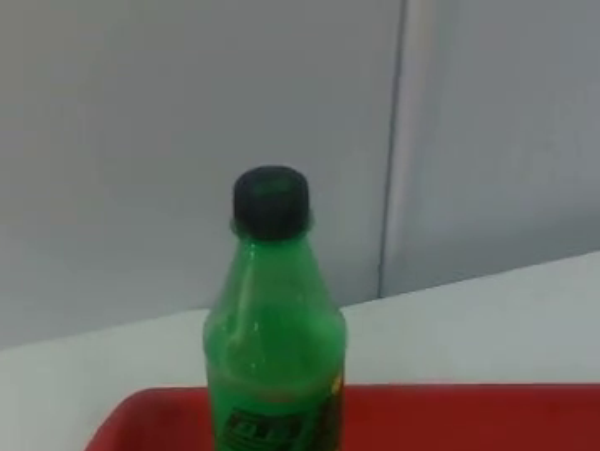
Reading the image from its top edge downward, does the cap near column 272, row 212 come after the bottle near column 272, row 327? no
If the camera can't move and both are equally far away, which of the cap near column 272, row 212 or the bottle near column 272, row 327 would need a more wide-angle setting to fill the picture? the bottle
